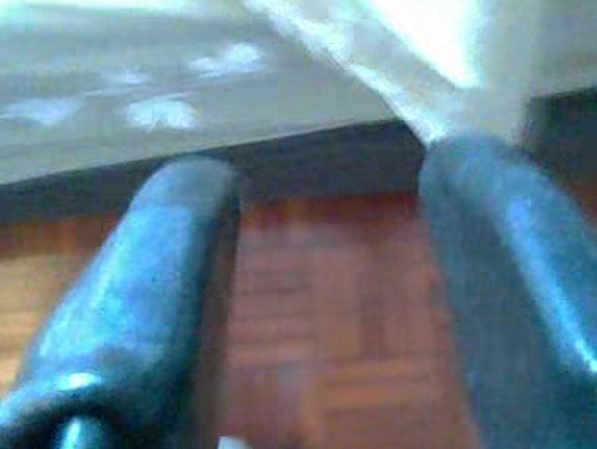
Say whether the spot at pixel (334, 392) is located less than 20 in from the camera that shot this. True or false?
False.

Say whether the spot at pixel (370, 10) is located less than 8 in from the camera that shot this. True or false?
False.

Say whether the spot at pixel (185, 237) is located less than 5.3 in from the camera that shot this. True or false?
True.

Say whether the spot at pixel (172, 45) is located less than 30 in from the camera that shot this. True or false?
True.

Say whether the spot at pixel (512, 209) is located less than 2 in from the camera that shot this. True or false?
False.

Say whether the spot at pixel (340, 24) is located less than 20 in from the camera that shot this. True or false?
True.

